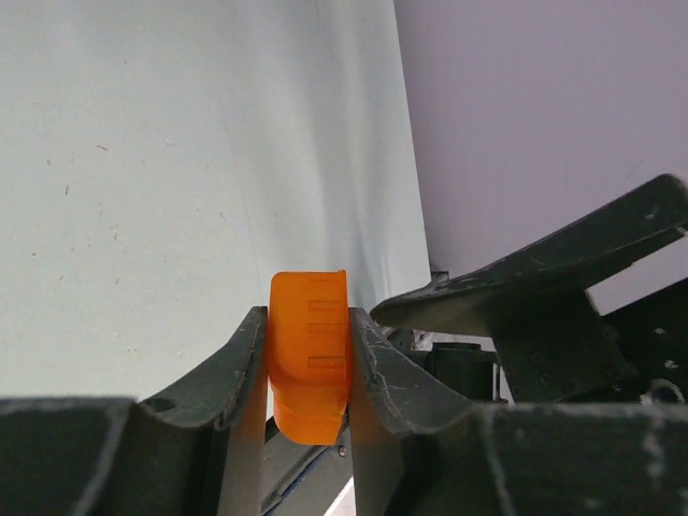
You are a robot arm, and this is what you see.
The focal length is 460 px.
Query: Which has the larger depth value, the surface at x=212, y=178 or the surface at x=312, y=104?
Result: The surface at x=312, y=104
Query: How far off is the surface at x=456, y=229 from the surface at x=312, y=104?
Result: 42.4 centimeters
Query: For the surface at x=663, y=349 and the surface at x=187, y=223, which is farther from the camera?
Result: The surface at x=187, y=223
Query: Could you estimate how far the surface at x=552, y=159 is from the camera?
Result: 73.3 centimeters
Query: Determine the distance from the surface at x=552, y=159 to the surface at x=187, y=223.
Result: 60.3 centimeters
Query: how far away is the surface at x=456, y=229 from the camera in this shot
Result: 83.1 centimeters
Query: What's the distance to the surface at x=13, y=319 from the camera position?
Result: 23.1 centimeters
